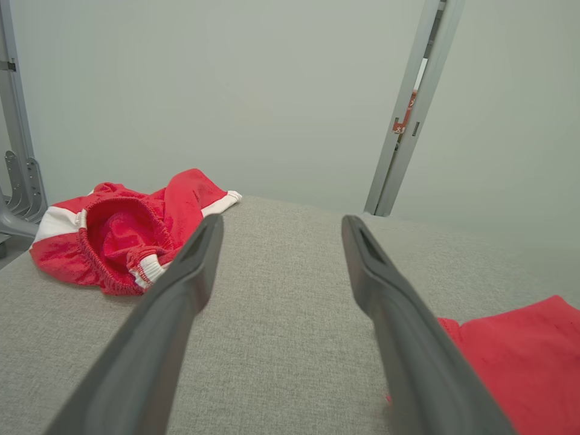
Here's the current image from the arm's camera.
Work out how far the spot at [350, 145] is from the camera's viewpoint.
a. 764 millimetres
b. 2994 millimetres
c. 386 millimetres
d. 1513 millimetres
a
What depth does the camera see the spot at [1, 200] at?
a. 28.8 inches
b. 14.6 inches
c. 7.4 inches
a
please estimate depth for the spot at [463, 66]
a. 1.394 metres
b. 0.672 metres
b
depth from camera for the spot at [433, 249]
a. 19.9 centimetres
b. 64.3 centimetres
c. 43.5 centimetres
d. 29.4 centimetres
c
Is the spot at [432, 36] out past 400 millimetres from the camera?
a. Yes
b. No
a
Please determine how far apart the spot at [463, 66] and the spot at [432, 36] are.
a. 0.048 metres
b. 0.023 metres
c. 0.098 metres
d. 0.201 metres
c
